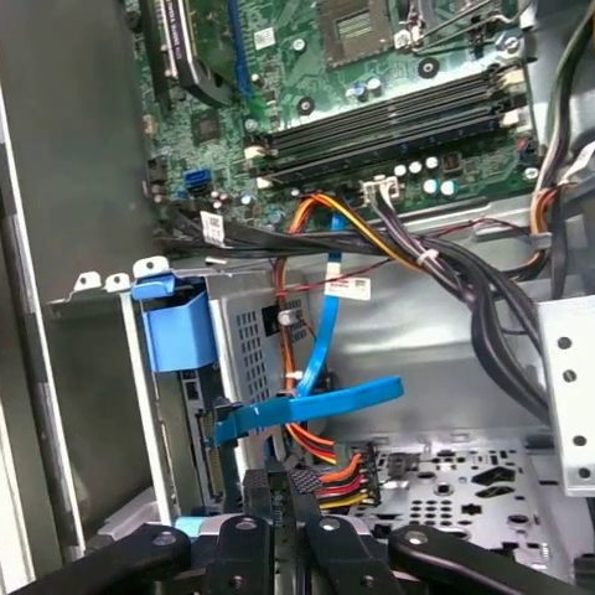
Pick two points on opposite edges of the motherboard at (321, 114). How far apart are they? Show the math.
True span ≈ 25.1 cm
Edges: (144, 114), (531, 114)
Apparent span = 531 − 144 = 387 px
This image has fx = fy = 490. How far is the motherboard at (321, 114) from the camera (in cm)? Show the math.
Depth = focal length × true span / apparent span = 490 × 25.1 / 387 = 31.8 cm
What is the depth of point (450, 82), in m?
0.277
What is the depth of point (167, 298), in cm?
20.9
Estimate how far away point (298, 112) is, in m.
0.317
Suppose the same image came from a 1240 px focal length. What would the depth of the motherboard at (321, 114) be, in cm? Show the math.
Depth = focal length × true span / apparent span = 1240 × 25.1 / 387 = 80.4 cm
